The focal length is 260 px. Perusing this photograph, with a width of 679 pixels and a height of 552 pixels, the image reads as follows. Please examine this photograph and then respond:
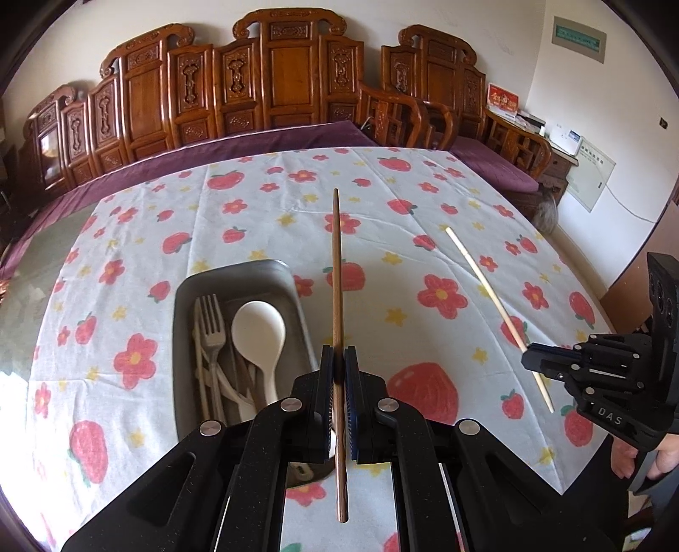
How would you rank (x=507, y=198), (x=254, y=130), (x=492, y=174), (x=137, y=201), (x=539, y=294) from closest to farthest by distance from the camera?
(x=539, y=294) → (x=137, y=201) → (x=492, y=174) → (x=507, y=198) → (x=254, y=130)

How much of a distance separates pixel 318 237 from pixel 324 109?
1.008 metres

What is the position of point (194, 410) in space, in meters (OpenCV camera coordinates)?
(-0.129, 0.108, 0.188)

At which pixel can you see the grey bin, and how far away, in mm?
[238,272], 255 mm

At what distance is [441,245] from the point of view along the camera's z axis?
0.377m

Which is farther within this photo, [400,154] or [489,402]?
[400,154]

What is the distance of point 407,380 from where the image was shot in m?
0.244

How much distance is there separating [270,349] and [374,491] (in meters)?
0.163

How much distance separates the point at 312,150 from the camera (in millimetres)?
576

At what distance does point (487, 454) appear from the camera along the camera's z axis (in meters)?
0.052

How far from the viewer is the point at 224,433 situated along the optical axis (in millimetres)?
65

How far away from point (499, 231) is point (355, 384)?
47.6 centimetres

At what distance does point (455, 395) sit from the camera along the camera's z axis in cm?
23.4

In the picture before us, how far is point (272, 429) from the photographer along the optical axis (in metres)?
0.068

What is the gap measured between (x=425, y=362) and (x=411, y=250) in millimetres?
171

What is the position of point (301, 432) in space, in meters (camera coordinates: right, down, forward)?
(-0.012, 0.044, 0.072)

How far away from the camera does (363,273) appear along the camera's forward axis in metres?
0.329

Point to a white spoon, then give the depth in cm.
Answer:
(259, 336), 24.0 cm

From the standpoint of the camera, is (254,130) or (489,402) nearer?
(489,402)
